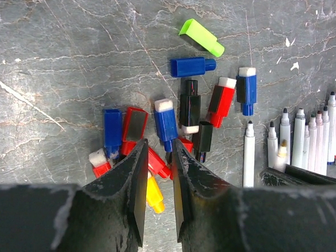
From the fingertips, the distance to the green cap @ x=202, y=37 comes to 8.0 centimetres.
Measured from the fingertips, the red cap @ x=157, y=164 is 2.4 centimetres away.
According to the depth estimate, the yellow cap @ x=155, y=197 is 17.2 centimetres from the camera.
